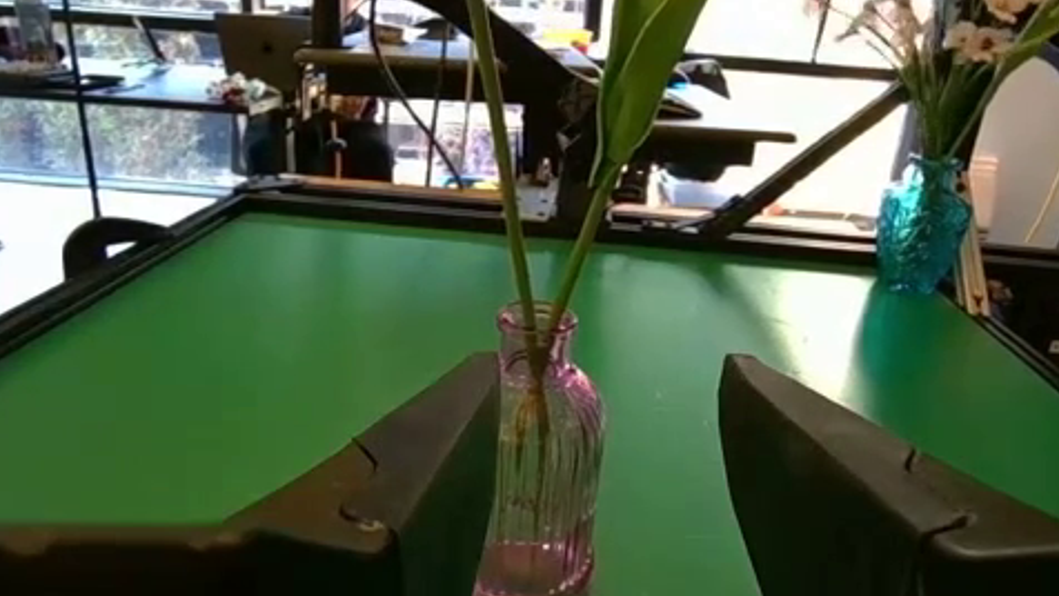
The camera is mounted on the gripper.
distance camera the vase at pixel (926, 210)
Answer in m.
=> From the lens, the vase at pixel (926, 210) is about 0.680 meters away.
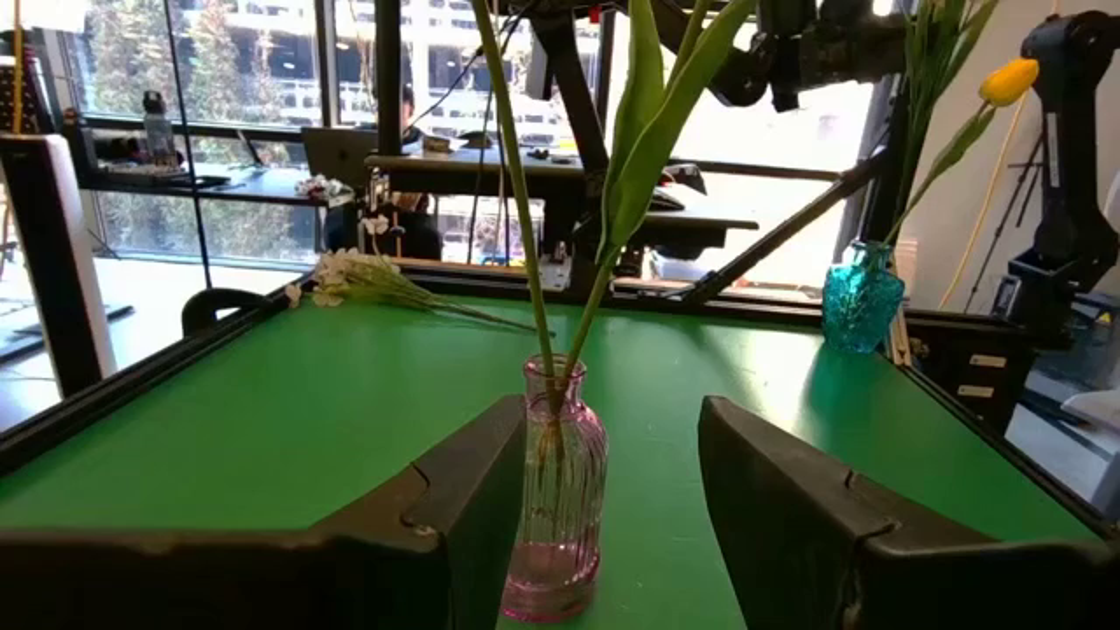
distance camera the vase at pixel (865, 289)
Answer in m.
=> From the lens, the vase at pixel (865, 289) is about 0.670 meters away.
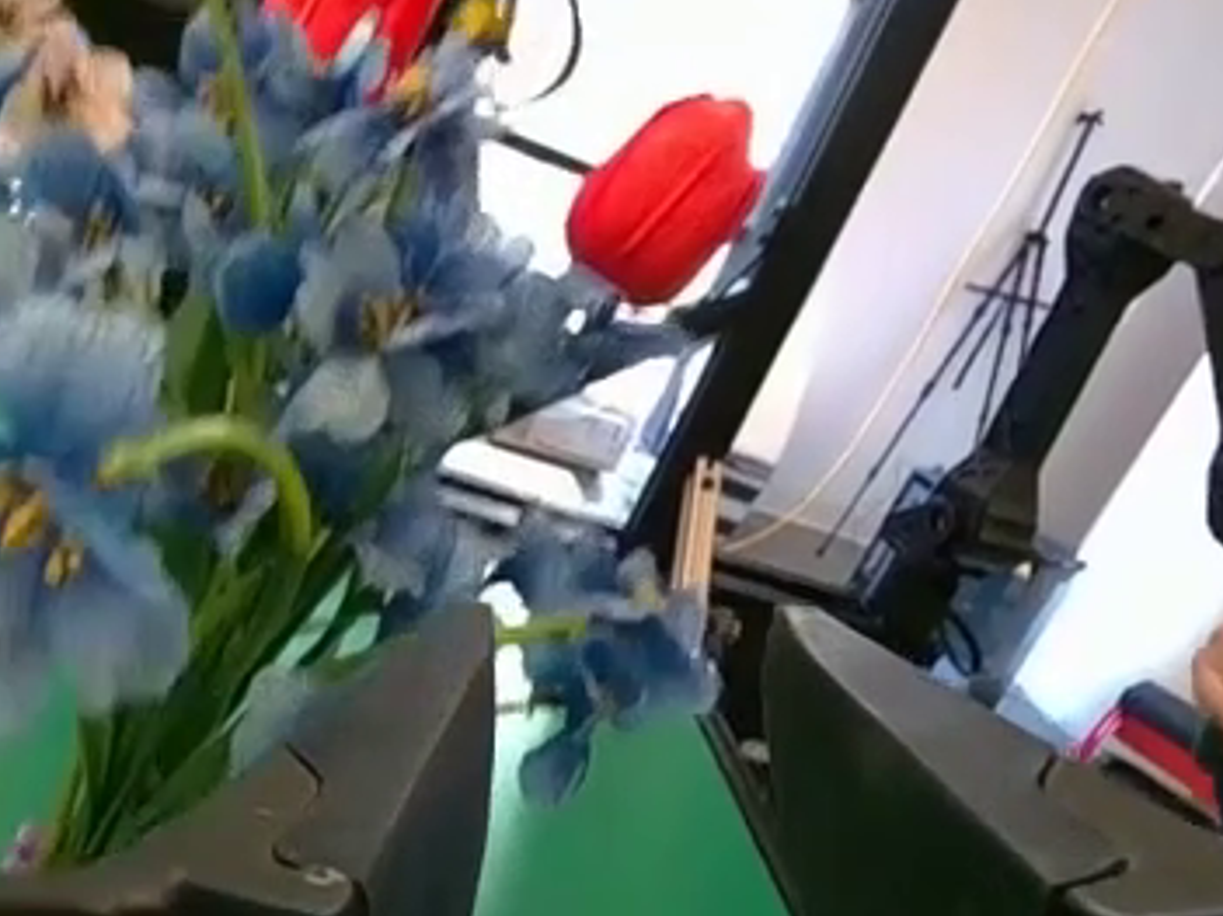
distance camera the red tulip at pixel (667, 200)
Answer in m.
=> From the lens, the red tulip at pixel (667, 200) is about 0.214 meters away.
